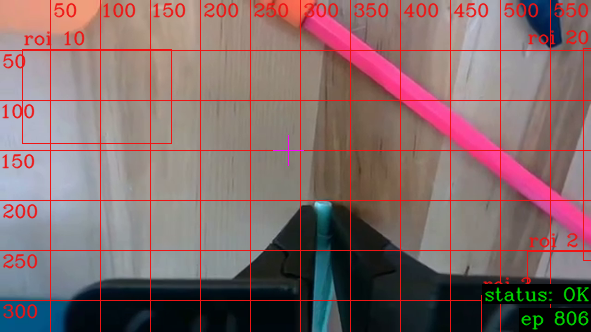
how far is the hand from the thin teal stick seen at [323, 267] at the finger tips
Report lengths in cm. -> approx. 1.7 centimetres
